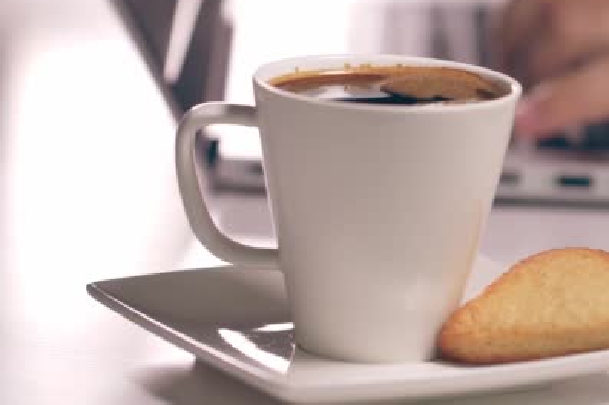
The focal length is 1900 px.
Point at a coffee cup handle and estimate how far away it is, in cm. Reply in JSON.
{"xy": [194, 184], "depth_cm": 54.9}
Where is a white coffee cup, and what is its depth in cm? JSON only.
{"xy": [362, 206], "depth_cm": 52.0}
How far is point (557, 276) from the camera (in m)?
0.542
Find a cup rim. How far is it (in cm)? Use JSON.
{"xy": [388, 60], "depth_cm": 56.5}
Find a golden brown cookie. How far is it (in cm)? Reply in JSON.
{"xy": [551, 310], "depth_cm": 53.0}
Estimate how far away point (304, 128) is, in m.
0.516
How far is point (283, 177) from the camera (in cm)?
53.0
